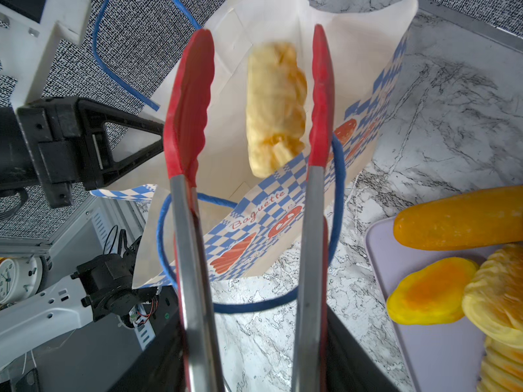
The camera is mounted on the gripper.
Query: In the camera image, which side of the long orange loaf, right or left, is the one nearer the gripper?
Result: left
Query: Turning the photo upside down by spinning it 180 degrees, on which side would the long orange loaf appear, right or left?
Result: left
